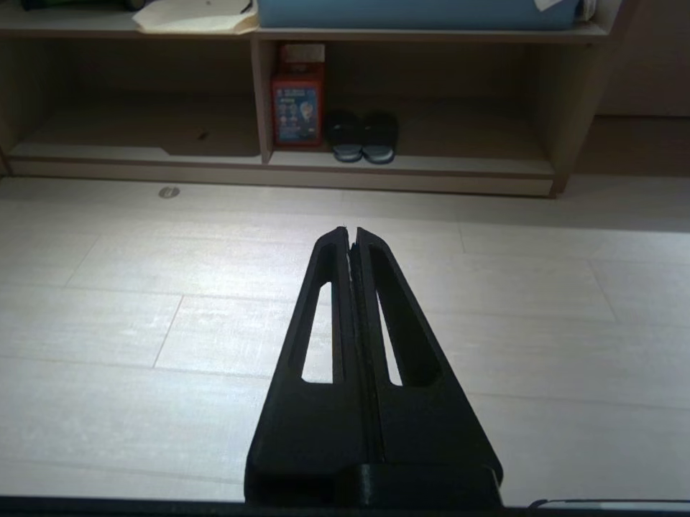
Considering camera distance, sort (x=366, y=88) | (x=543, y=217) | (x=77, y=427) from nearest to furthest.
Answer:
(x=77, y=427), (x=543, y=217), (x=366, y=88)

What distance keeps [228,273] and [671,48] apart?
5.043 feet

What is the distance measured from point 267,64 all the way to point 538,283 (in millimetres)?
841

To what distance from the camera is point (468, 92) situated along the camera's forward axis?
160.8cm

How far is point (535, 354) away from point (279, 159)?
81.2 centimetres

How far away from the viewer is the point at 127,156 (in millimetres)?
1295

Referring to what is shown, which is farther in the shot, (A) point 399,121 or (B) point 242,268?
(A) point 399,121

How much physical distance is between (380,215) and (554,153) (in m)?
0.49

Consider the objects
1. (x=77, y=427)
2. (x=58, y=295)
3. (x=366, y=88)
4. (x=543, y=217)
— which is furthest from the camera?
(x=366, y=88)

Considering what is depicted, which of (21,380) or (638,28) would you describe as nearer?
(21,380)

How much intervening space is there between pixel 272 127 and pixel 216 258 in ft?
1.47

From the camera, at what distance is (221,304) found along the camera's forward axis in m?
0.98

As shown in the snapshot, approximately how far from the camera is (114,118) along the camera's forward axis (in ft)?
4.77

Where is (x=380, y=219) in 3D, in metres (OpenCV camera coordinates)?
(0.089, -0.102, 1.221)

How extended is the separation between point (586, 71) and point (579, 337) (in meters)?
0.63

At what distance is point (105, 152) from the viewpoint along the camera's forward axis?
1.30 metres

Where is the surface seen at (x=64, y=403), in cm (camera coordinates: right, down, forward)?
(-50.1, 25.9, 78.8)

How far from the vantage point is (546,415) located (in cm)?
82.1

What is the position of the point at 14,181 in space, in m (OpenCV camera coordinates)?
(-0.980, -0.230, 1.301)

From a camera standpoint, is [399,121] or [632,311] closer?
[632,311]

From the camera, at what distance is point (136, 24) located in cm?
106.7

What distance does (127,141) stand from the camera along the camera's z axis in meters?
1.35

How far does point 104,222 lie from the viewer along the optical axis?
1168 millimetres
